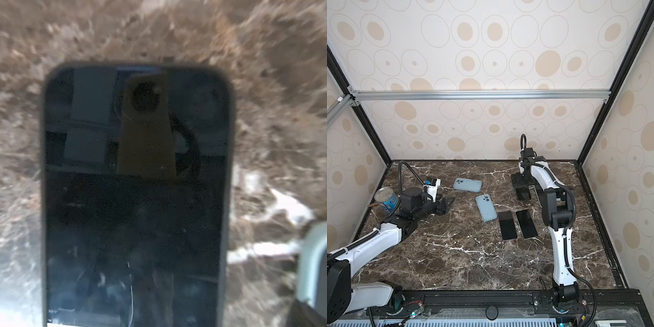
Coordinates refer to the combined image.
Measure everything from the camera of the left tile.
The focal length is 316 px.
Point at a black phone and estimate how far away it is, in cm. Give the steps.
Position in the image: (134, 234)
Edges: (41, 243), (227, 243)
Size in pixels = 227 - 41 = 186 px
Physical size ≈ 7.7 cm
Depth = focal length × physical size / size in pixels = 316 × 7.7 / 186 = 13.1 cm
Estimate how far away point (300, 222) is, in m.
0.132
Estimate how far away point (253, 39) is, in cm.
12.4
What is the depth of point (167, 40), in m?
0.125
